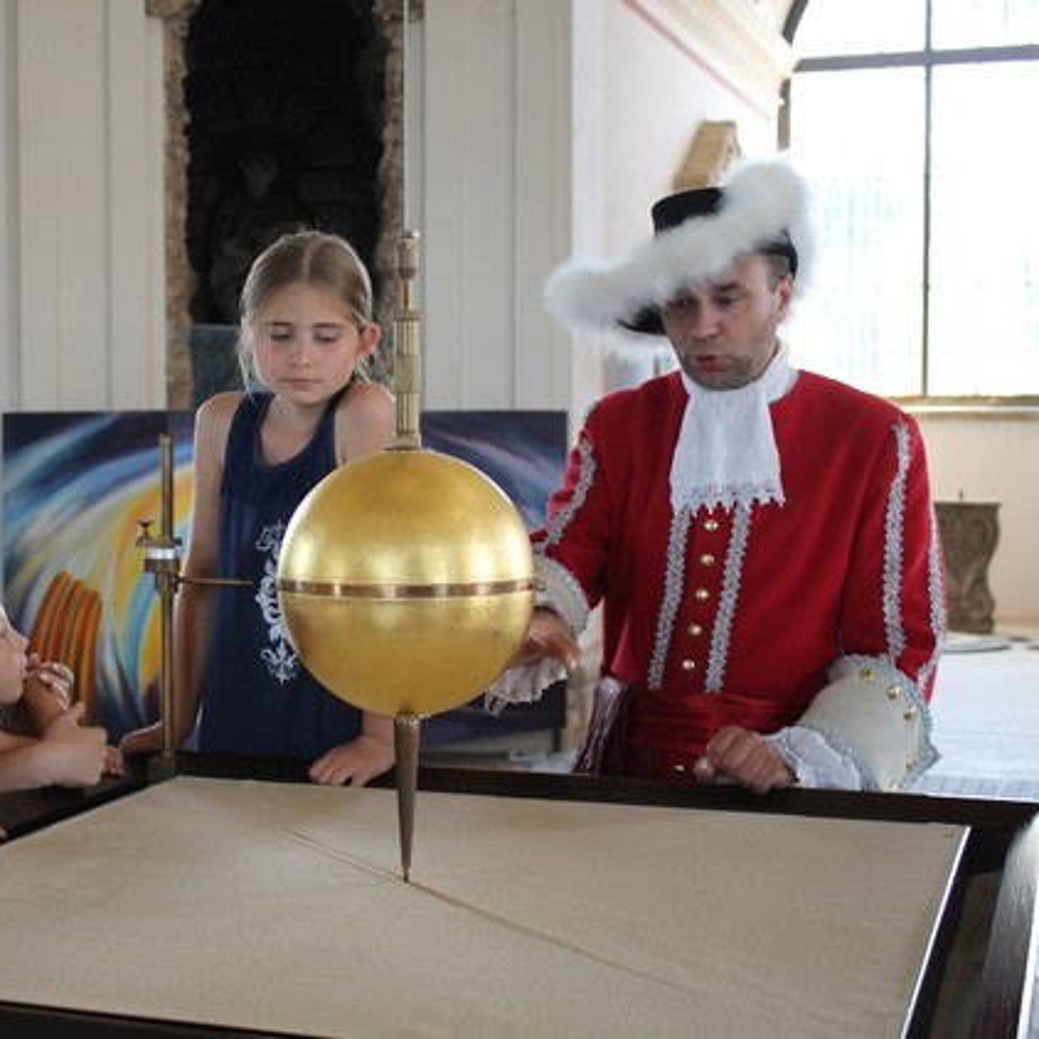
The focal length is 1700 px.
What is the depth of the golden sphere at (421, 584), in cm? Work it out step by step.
Endpoints: (405, 450), (405, 717)
True span ≈ 20.3 cm
Span in the image = 717 - 450 = 267 px
Distance from the camera = focal length · true span / span in the image = 1700 · 20.3 / 267 = 129.3 cm
